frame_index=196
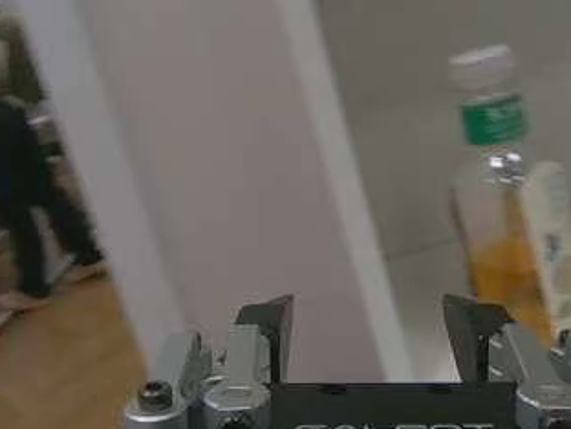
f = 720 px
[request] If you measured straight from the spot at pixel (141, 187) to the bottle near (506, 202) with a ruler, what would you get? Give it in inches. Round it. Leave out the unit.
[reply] 15
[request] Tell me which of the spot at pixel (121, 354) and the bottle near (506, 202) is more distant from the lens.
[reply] spot at pixel (121, 354)
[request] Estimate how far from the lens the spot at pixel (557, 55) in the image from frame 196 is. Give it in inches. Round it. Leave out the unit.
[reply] 25
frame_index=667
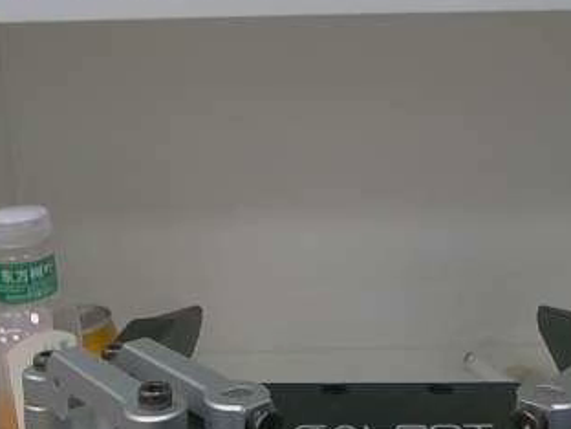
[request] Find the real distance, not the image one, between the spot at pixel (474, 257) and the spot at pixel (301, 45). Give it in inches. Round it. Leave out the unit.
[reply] 10
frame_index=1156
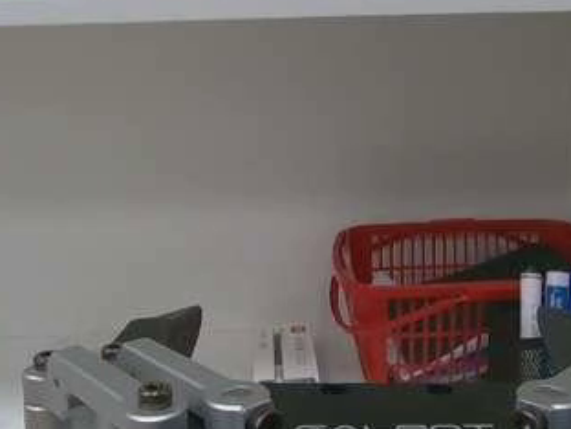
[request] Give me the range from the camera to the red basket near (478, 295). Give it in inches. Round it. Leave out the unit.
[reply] 22
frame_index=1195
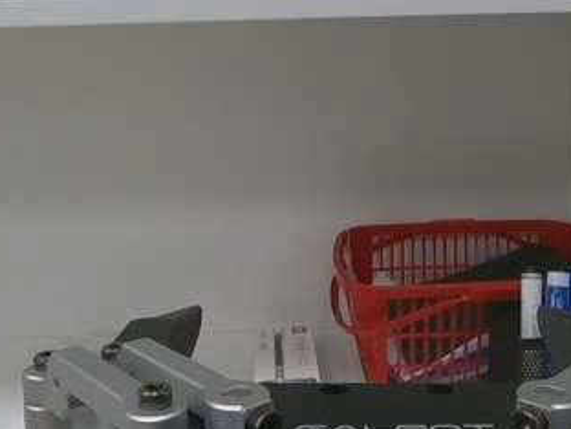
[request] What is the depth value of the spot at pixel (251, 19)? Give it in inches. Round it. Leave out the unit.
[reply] 19
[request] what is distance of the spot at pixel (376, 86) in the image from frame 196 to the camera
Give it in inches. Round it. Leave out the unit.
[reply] 26
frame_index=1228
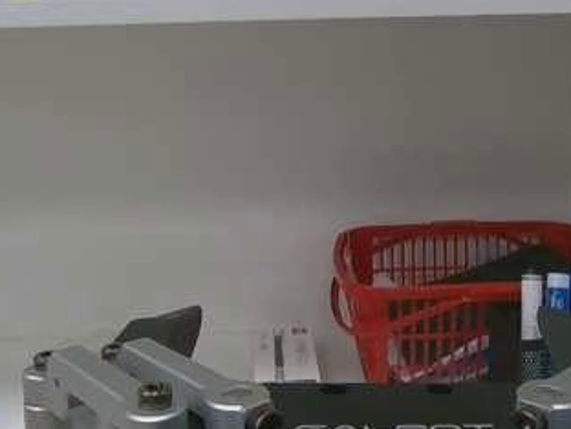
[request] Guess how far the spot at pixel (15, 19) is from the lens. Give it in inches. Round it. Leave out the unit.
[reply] 19
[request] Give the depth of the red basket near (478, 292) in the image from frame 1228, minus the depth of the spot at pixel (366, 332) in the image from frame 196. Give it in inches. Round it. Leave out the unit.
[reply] -7
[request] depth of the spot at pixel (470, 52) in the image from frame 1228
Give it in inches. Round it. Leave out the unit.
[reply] 27
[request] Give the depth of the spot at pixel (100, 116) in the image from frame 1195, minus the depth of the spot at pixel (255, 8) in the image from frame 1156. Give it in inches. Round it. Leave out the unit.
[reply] 10
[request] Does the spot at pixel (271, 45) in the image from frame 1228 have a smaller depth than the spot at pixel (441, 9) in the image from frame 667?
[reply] no
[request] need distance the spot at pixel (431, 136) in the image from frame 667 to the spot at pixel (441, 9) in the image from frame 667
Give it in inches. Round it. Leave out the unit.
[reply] 11
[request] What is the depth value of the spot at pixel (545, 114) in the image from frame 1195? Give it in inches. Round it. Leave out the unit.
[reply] 28
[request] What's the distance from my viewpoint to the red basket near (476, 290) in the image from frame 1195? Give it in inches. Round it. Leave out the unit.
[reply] 22
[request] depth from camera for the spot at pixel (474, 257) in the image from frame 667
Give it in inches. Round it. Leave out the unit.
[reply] 27
